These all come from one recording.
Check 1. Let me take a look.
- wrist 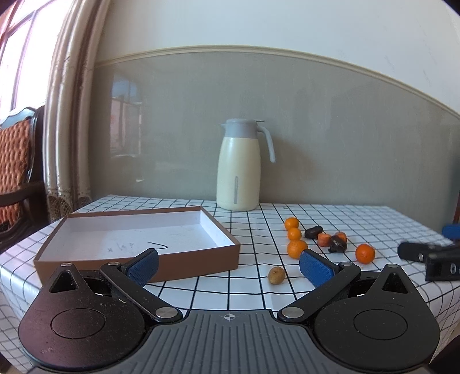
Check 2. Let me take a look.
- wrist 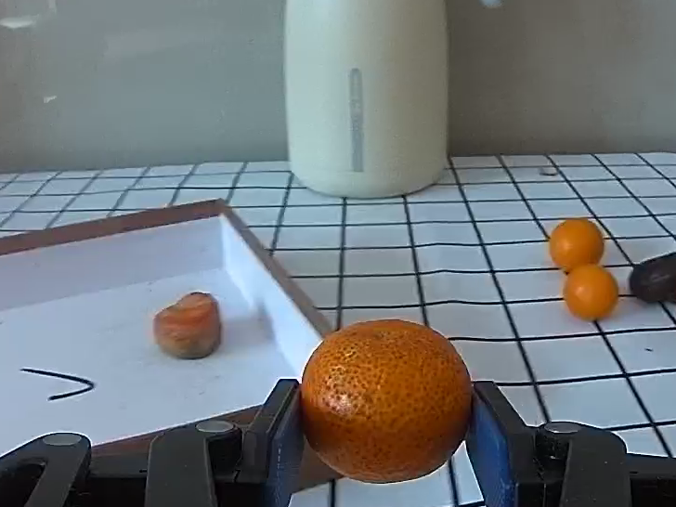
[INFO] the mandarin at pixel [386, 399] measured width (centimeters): 3.5
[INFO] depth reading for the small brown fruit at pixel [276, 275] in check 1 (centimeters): 29.8
